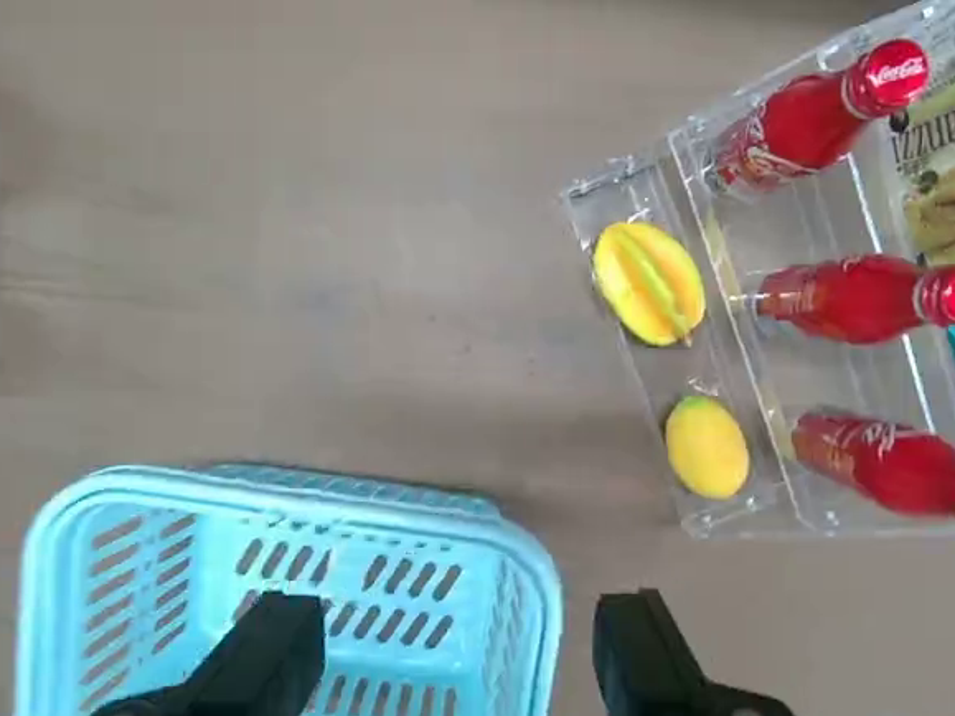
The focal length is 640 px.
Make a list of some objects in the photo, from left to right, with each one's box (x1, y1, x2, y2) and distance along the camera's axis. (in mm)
yellow lemon: [592, 223, 706, 346]; 472 mm
yellow lemon: [665, 396, 750, 500]; 490 mm
red bottle: [706, 40, 929, 196]; 322 mm

